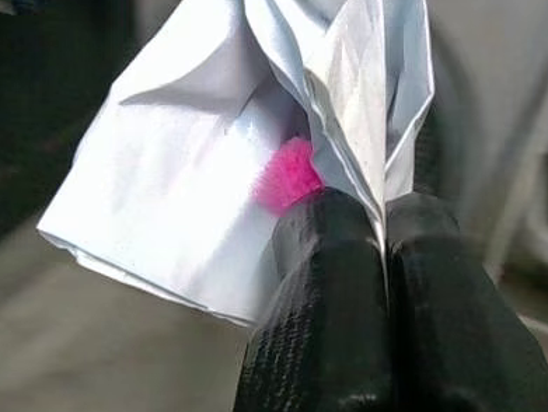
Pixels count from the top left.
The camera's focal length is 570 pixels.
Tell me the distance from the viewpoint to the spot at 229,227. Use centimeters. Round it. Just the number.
11
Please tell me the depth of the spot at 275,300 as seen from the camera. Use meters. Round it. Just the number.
0.07
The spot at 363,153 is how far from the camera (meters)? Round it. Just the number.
0.09
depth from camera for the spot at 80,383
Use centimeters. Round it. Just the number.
97
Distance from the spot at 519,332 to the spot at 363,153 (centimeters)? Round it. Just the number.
4
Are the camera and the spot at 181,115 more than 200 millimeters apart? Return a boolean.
False
